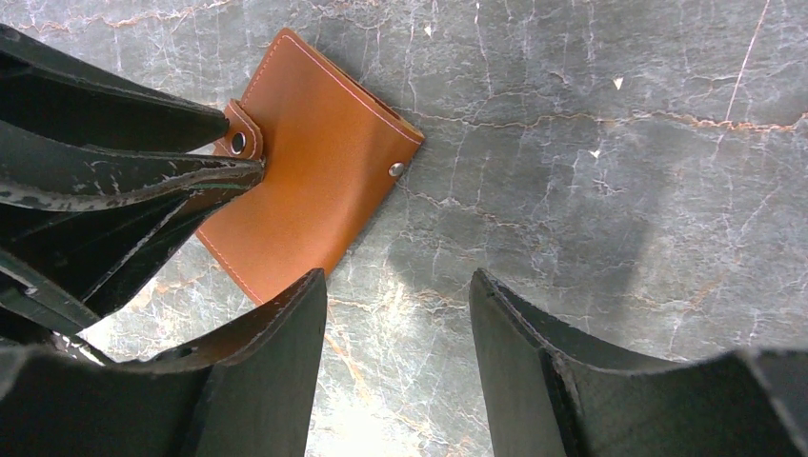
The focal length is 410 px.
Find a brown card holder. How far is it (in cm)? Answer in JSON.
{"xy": [334, 143], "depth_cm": 16.6}
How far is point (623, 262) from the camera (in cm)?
14.0
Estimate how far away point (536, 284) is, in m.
0.15
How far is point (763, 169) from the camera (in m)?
0.12
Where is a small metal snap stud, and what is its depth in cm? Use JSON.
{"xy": [396, 168], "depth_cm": 16.2}
